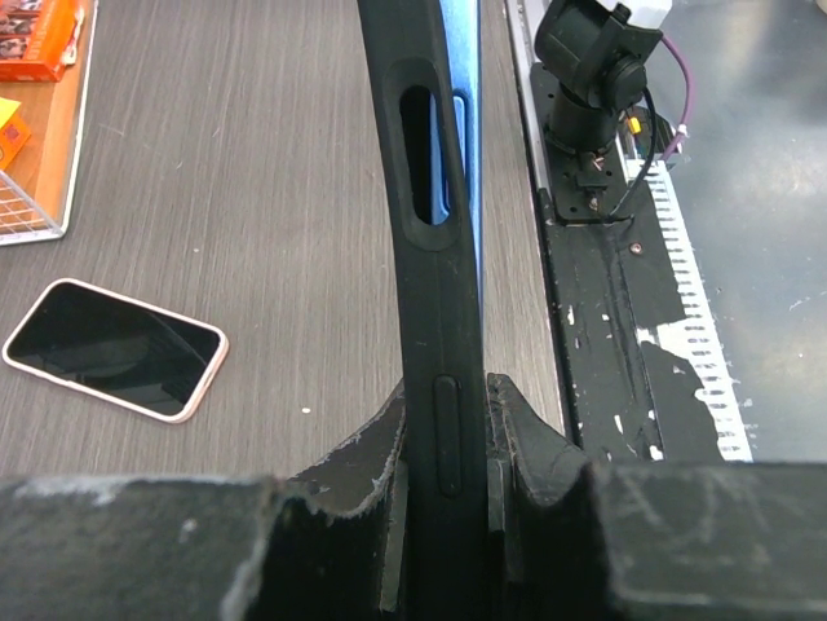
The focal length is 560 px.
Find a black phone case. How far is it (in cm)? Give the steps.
Location: (116, 349)
Edges: (98, 396), (132, 299)
Size in the image = √((132 − 98)² + (396 − 299)²) = 103 px
Physical size ≈ 7.7 cm
Distance from the camera = focal length × physical size ÷ size in the image = 560 × 7.7 ÷ 103 = 41.9 cm
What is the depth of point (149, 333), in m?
0.422
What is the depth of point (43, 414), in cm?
39.8
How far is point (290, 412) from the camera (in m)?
0.410
